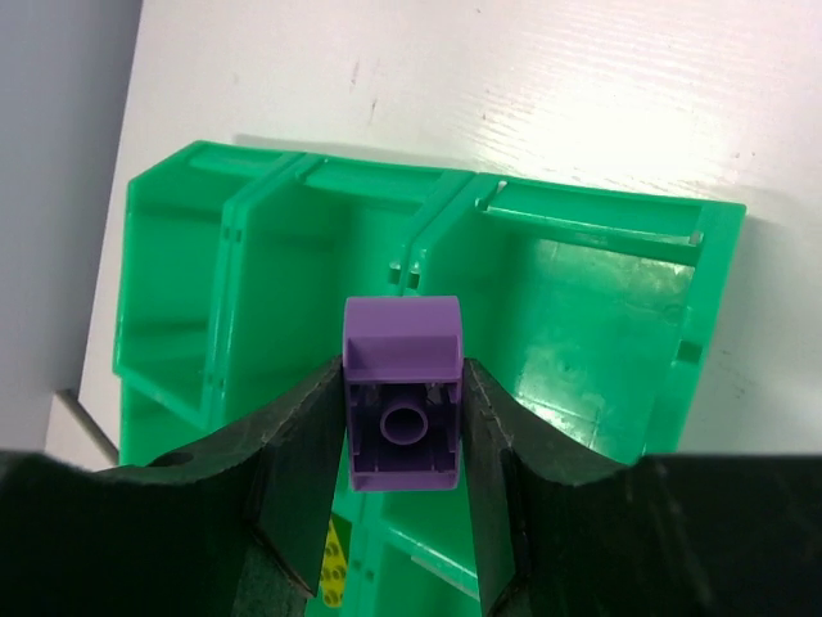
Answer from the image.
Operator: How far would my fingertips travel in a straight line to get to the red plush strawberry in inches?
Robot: Not in the image
